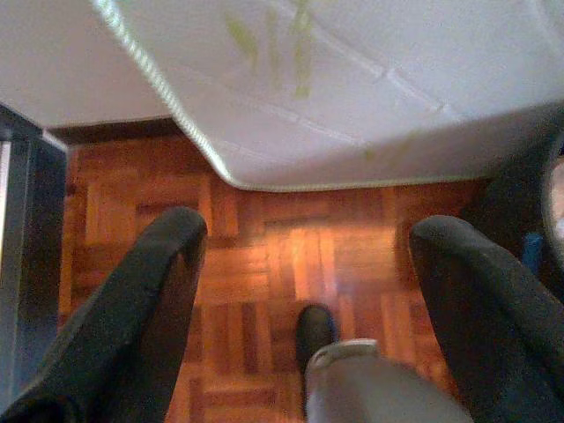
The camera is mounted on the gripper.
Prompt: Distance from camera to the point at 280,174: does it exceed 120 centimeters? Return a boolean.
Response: false

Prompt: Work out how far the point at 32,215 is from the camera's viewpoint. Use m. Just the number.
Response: 0.630

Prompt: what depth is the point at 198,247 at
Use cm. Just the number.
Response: 9.5

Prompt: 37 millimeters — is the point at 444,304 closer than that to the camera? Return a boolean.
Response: false

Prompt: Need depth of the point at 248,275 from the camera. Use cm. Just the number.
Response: 65.4

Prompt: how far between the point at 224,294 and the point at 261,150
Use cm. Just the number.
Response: 31.0

